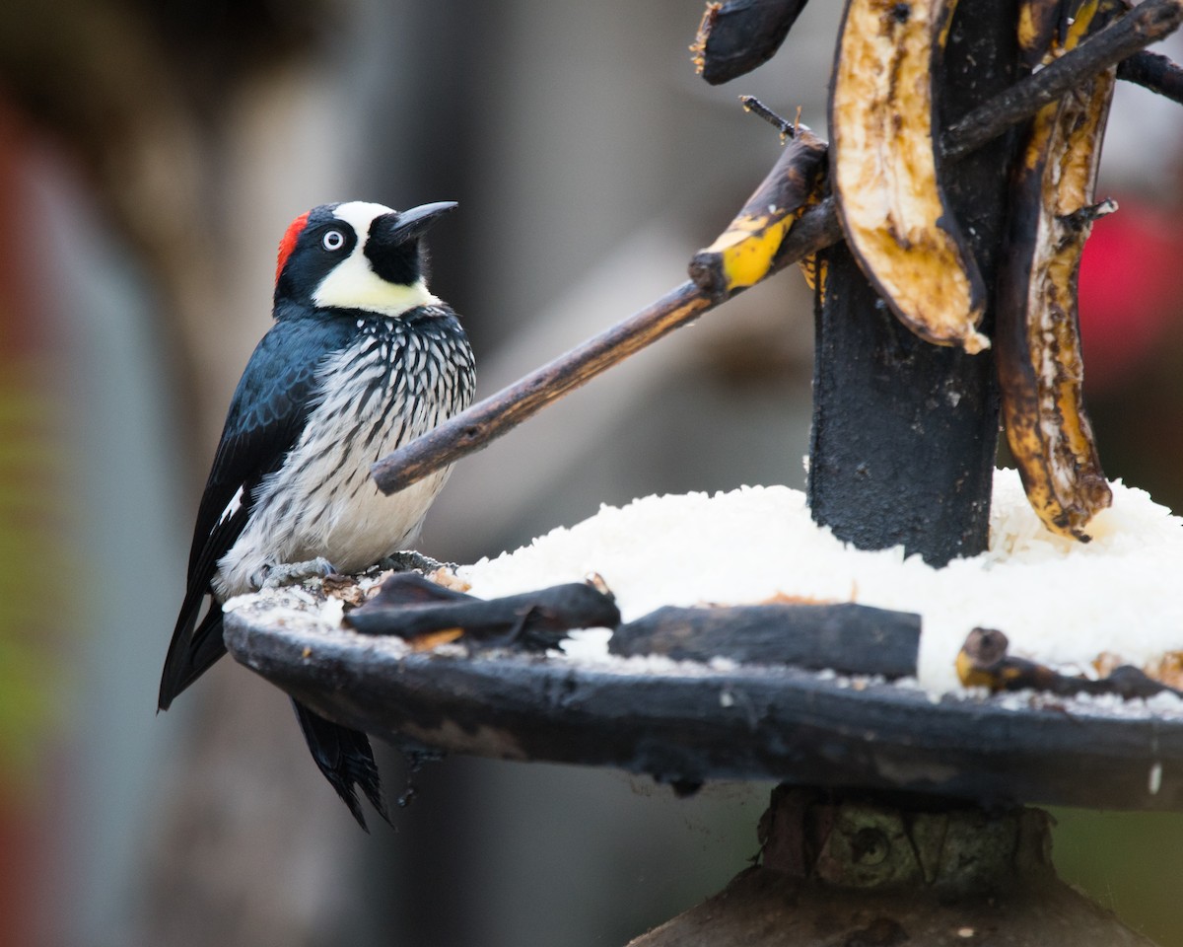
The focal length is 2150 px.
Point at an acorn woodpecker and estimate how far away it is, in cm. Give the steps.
Pixel: (325, 438)
Endpoints: (320, 769), (382, 206)
Size in pixels = sqrt((382 - 320)^2 + (769 - 206)^2) = 566 px
Real size: about 17.5 cm
Depth = focal length * real size / size in pixels = 2150 * 17.5 / 566 = 66.5 cm
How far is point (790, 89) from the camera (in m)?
0.860
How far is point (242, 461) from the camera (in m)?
0.660
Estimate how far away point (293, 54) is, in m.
0.848
